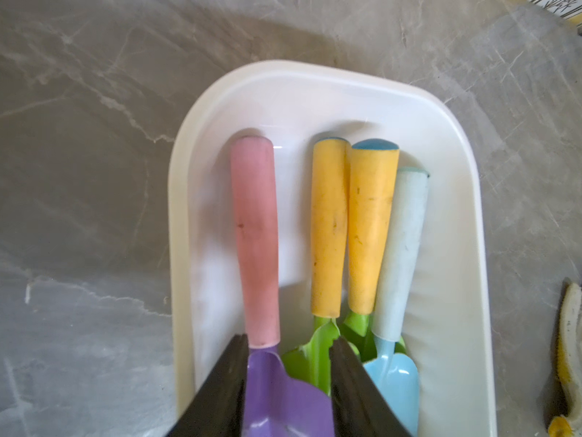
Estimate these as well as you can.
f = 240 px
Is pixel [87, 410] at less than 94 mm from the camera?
no
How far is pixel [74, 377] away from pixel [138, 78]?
They're about 148 mm apart.
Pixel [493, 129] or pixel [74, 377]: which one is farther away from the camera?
It would be pixel [493, 129].
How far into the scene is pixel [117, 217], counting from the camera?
Its depth is about 126 mm.
